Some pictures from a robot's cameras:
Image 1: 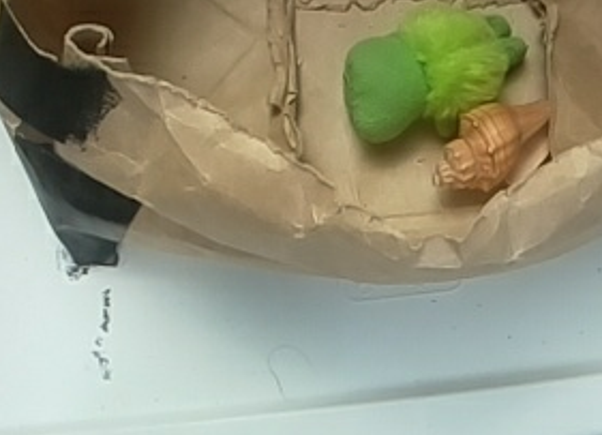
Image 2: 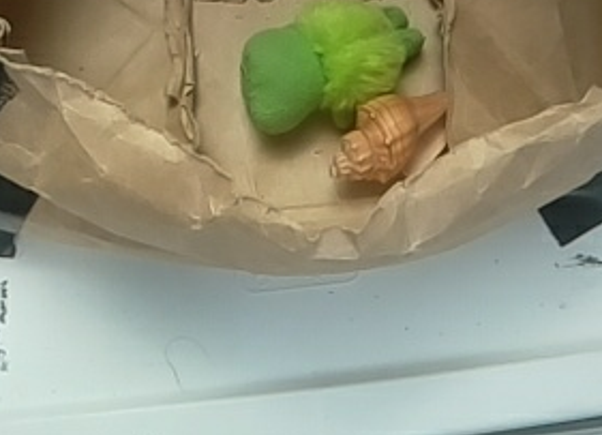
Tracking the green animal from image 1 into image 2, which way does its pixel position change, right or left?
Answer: left
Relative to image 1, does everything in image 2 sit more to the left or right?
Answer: left
